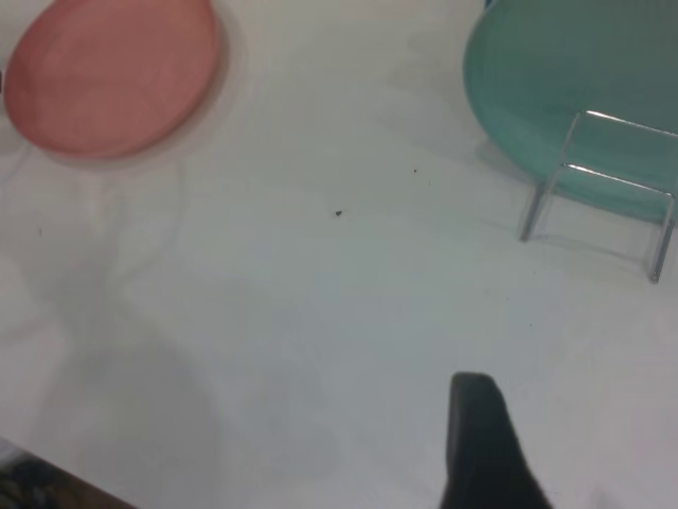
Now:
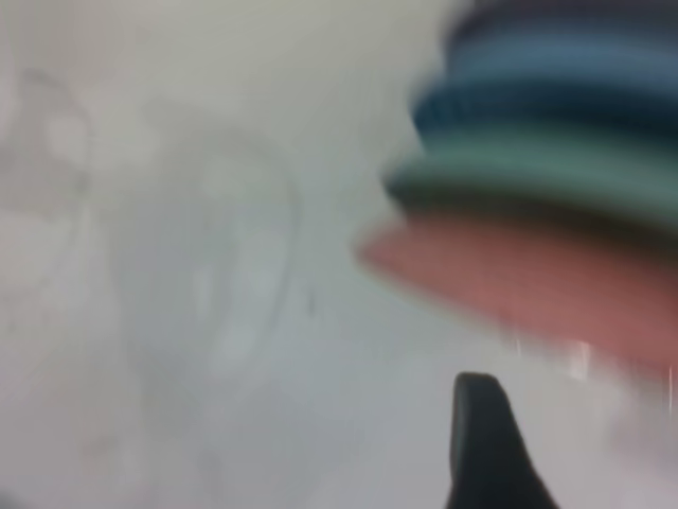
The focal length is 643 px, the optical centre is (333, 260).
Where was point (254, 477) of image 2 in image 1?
[270, 375]
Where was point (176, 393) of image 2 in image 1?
[189, 302]
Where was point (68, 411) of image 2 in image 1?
[59, 324]
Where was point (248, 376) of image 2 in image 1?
[270, 284]
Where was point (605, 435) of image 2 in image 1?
[606, 319]
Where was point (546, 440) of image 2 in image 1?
[555, 326]
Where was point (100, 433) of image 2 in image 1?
[95, 342]
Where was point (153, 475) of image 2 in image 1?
[154, 380]
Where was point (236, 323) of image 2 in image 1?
[261, 239]
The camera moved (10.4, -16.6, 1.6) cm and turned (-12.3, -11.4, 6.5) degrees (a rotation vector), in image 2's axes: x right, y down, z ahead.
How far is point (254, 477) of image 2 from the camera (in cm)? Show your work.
In image 1: (270, 375)
Lens distortion: small
Corrected for the turn = (270, 375) rotated by (12.3, 11.4, -6.5) degrees = (404, 235)
Disparity in y = 235 − 477 = -242 px
Pixels from centre = 235 − 260 = -25 px
Depth = (focal length × move down − pixels from centre × move ahead) / disparity = (643 × (-16.6) − (-25) × 1.6) / (-242) = (-10673.8 − (-40)) / (-242) = -10633.8 / (-242) = 43.9 cm
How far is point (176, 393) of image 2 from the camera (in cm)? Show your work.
In image 1: (189, 302)
Lens distortion: small
Corrected for the turn = (189, 302) rotated by (12.3, 11.4, -6.5) degrees = (317, 172)
Disparity in y = 172 − 393 = -221 px
Pixels from centre = 172 − 260 = -88 px
Depth = (focal length × move down − pixels from centre × move ahead) / disparity = (643 × (-16.6) − (-88) × 1.6) / (-221) = (-10673.8 − (-140.8)) / (-221) = -10533 / (-221) = 47.7 cm
